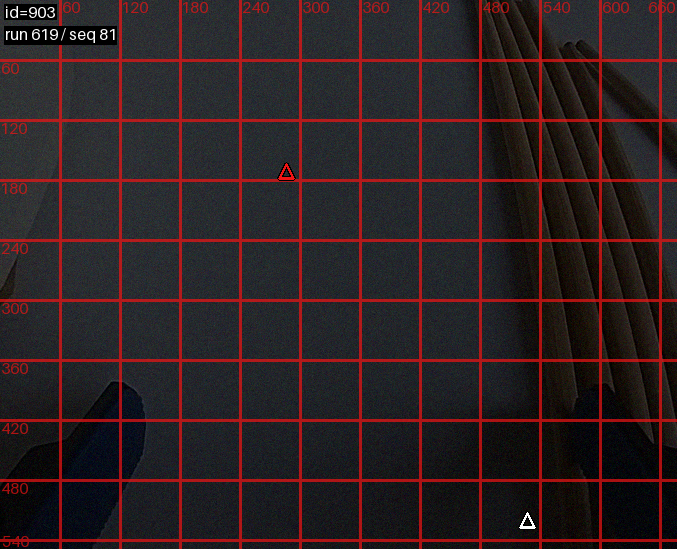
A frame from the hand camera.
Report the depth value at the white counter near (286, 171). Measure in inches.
6.3
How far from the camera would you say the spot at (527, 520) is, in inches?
4.5
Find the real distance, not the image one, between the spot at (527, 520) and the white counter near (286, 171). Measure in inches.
4.4
